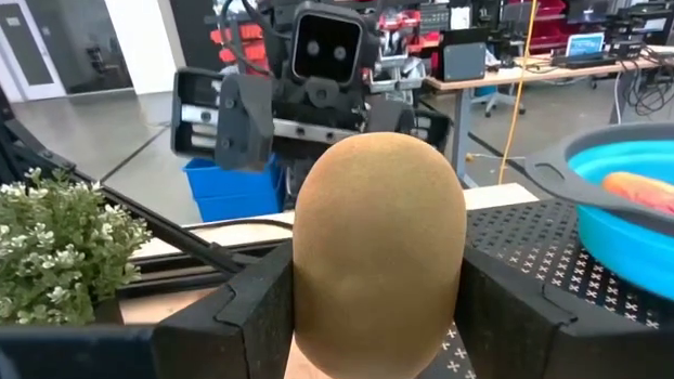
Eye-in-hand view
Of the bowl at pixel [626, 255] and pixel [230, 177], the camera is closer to the bowl at pixel [626, 255].
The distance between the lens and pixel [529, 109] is 3.584 m.
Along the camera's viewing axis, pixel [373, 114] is 0.213 m out.
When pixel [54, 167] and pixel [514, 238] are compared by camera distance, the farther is pixel [54, 167].
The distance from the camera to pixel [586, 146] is 0.311 m.
